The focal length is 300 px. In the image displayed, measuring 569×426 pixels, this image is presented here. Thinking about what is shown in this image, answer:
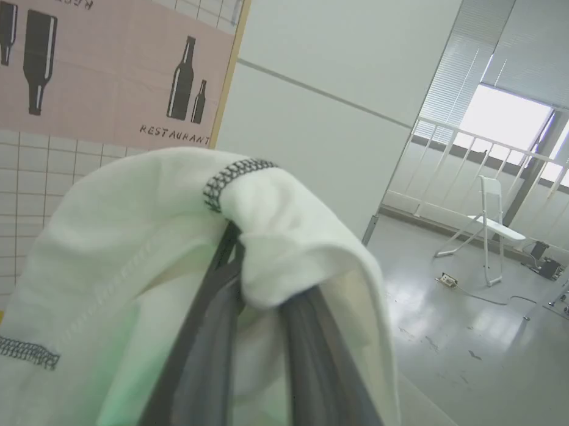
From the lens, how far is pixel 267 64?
0.671 metres

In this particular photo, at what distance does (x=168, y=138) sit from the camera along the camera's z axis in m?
0.670

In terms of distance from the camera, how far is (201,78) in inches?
25.89

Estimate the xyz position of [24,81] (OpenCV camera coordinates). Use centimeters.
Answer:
(-47.5, -24.1, 47.3)

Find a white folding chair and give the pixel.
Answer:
(492,224)

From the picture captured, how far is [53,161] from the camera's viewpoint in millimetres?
553

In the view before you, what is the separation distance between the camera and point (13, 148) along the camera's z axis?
0.503 metres

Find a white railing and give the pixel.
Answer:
(474, 136)

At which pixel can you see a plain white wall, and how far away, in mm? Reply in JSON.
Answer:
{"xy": [334, 74], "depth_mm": 620}

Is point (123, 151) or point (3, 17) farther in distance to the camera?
point (123, 151)

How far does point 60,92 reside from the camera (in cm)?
51.4

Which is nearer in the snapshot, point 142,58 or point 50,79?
point 50,79

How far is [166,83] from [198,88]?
0.074m

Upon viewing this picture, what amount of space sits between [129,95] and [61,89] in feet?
0.413

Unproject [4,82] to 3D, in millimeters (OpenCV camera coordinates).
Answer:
(-500, -235, 456)

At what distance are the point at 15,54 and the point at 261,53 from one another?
48.9 cm

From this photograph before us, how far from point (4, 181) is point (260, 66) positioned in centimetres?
60.0

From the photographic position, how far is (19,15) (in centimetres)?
43.1

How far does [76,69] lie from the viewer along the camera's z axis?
0.513 m

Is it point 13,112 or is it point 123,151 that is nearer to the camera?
point 13,112

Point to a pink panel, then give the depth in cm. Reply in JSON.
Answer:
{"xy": [102, 74], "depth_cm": 54.3}
